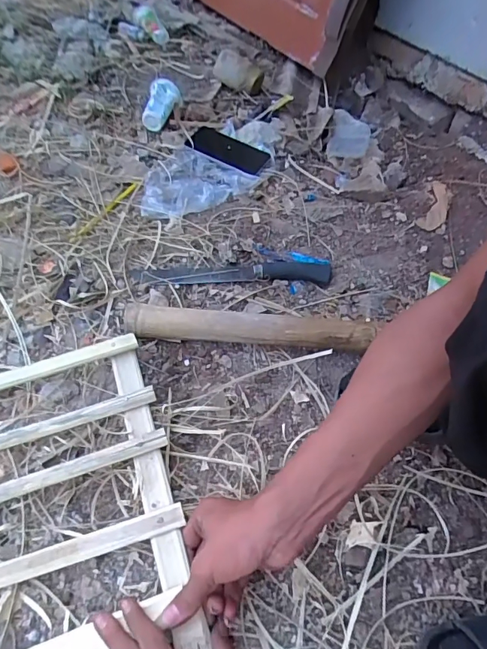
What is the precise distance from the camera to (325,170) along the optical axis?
86.0 centimetres

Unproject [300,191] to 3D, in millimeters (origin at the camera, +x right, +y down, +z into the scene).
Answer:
(107, -247, 805)

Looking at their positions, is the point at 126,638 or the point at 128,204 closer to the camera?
the point at 126,638

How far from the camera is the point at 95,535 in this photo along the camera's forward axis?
39.9 centimetres

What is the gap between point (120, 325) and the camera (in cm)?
57.5

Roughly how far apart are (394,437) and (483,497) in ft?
0.66

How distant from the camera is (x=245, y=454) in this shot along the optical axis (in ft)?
1.57

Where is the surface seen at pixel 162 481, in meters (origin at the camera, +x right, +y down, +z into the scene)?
(-0.081, 0.156, 0.433)

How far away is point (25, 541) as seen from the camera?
0.41 m

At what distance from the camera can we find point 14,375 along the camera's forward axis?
49.1 centimetres

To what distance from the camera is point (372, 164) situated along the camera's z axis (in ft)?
2.89

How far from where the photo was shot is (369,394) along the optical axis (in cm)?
35.3

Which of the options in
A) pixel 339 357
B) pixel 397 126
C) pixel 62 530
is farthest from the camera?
pixel 397 126

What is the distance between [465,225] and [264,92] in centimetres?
57.7

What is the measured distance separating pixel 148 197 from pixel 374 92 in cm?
73.4

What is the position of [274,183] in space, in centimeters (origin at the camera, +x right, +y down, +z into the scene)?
(5.9, -26.8, 82.5)

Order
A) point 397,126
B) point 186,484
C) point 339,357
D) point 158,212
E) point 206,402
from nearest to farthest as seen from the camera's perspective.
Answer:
point 186,484
point 206,402
point 339,357
point 158,212
point 397,126

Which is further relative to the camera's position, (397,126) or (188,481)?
(397,126)

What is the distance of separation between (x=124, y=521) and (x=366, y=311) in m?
0.41

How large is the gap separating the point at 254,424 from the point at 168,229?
1.171 ft

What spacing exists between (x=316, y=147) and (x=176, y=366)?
63.0 cm

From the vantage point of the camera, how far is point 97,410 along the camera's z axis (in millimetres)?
467

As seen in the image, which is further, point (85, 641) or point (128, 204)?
point (128, 204)
